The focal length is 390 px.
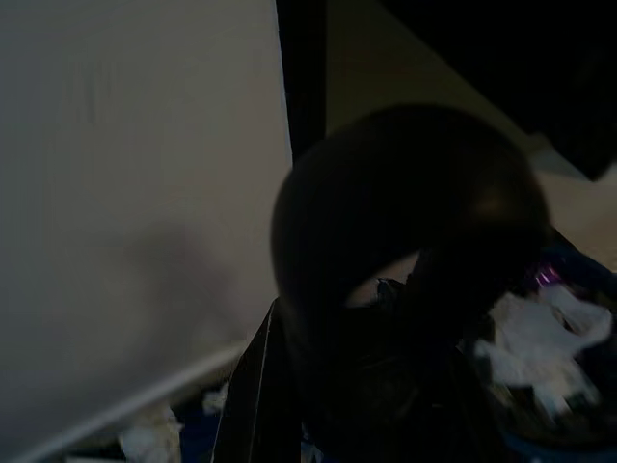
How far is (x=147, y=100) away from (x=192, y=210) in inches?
5.09

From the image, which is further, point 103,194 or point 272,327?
point 103,194

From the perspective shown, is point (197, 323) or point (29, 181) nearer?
point (29, 181)

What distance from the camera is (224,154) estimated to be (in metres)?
0.375

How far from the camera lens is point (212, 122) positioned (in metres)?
0.345

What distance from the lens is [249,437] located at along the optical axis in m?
0.060

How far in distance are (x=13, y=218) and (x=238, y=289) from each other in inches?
11.06

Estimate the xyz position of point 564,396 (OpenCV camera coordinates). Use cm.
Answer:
(33.1, 21.8, 50.0)

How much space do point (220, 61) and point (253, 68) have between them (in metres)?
0.030

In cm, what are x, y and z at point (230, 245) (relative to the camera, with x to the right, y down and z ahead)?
(-9.5, 2.1, 46.9)

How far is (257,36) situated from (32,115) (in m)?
0.177

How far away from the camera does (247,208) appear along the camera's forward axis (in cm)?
44.1

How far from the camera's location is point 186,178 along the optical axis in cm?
37.4

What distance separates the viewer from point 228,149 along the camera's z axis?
0.374 m

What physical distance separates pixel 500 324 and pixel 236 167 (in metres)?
0.427

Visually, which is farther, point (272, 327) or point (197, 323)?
point (197, 323)

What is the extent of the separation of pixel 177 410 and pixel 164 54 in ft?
1.988

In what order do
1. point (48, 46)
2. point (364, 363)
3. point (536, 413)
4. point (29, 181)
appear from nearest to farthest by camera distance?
point (364, 363) → point (48, 46) → point (29, 181) → point (536, 413)

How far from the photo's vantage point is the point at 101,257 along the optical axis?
389mm

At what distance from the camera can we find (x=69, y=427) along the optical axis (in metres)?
0.573

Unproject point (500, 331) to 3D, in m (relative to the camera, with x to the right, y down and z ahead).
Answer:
(0.270, 0.145, 0.542)

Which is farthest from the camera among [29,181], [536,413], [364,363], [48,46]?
[536,413]

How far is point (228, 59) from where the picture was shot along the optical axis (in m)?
0.312
